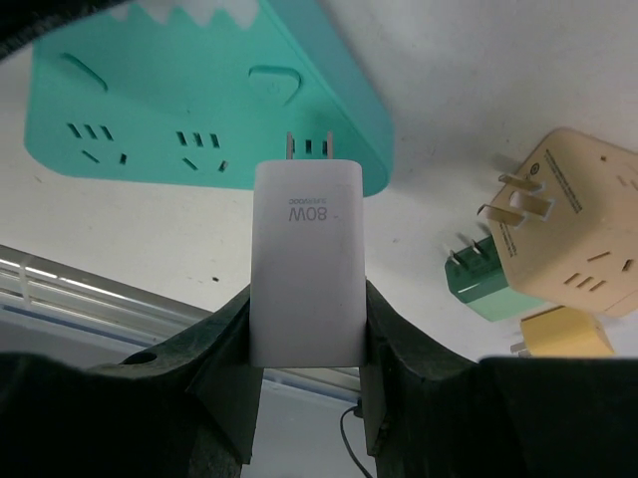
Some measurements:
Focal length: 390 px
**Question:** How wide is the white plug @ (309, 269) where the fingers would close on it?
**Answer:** 3.0 cm.

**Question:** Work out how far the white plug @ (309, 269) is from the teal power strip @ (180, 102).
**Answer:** 7.6 cm.

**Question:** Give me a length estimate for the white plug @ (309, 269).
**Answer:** 5.4 cm.

